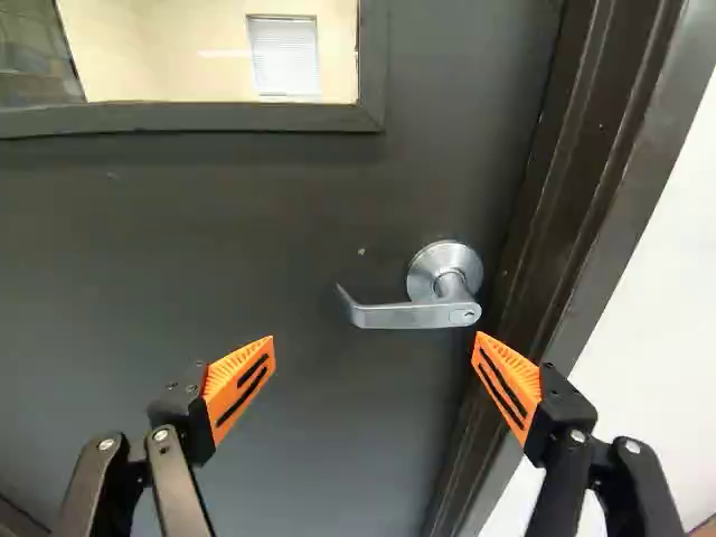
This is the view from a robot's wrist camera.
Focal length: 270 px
Of the silver lever handle located at x=413, y=314 and the surface at x=599, y=462, the one sitting further away is the silver lever handle located at x=413, y=314.
The surface at x=492, y=311 sits 12.4 in from the camera.
Behind the surface at x=641, y=503, at a greater camera distance, sits the surface at x=354, y=165, by 6.4 in.
Looking through the camera, the surface at x=222, y=36 is about 7.8 in away.
Relative to the camera, the surface at x=191, y=96 sits at a depth of 8.3 in.
